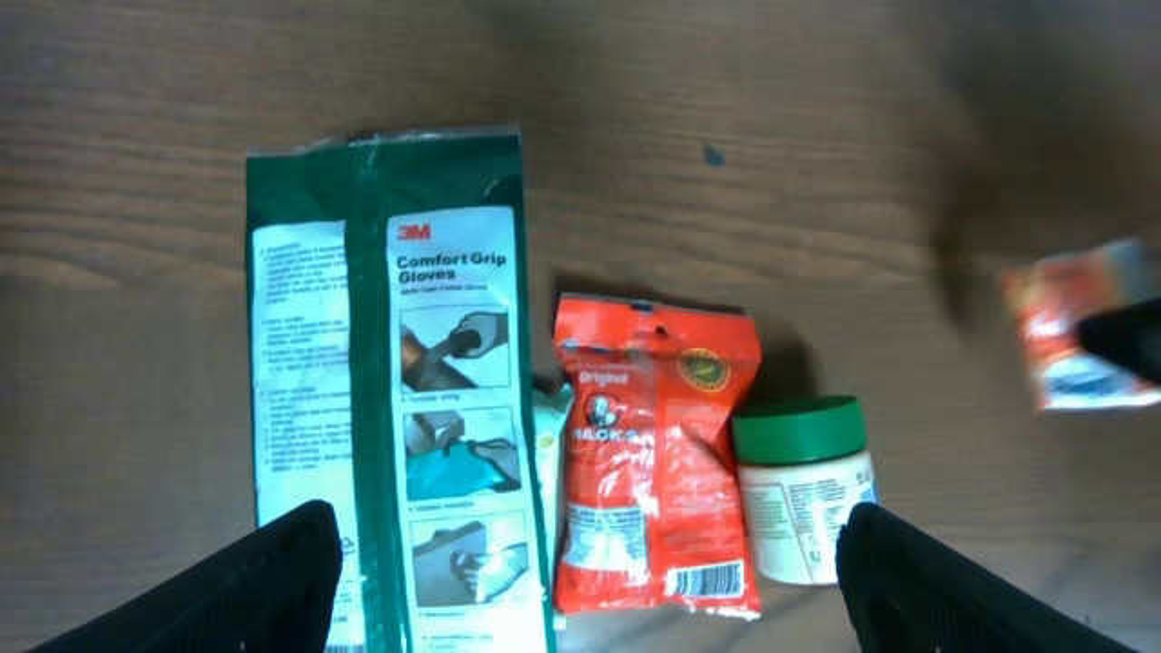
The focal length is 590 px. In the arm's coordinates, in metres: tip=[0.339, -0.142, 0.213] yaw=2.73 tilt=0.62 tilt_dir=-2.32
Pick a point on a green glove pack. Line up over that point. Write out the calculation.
Green glove pack: at (385, 214)
Spot straight below the gripper: (491, 447)
Error right in the picture ≈ -0.053 m
Error up in the picture ≈ 0.109 m
Picture right, in the arm's axes = (cos(yaw), sin(yaw)) = (cos(2.73), sin(2.73)) = (-0.916, 0.400)
Picture up, in the arm's axes = (-sin(yaw), cos(yaw)) = (-0.400, -0.916)
Move = error right * picture right + error up * picture up = -0.053 * (-0.916, 0.400) + 0.109 * (-0.400, -0.916) = (0.005, -0.121) m
Target = tip + move = (0.339, -0.142) + (0.005, -0.121) = (0.344, -0.263) m
Length of the move = sqrt(0.005^2 + (-0.121)^2) = 0.121 m
Lined up before the move (within 0.02 m)? 0.121 >= 0.02, so no
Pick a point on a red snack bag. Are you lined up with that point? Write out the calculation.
Red snack bag: at (659, 361)
Spot straight below the gripper: (491, 447)
Error right in the picture ≈ 0.084 m
Error up in the picture ≈ 0.042 m
Picture right, in the arm's axes = (cos(yaw), sin(yaw)) = (cos(2.73), sin(2.73)) = (-0.916, 0.400)
Picture up, in the arm's axes = (-sin(yaw), cos(yaw)) = (-0.400, -0.916)
Move = error right * picture right + error up * picture up = 0.084 * (-0.916, 0.400) + 0.042 * (-0.400, -0.916) = (-0.094, -0.005) m
Target = tip + move = (0.339, -0.142) + (-0.094, -0.005) = (0.245, -0.147) m
Length of the move = sqrt((-0.094)^2 + (-0.005)^2) = 0.094 m
Lined up (within 0.02 m)? 0.094 >= 0.02, so no
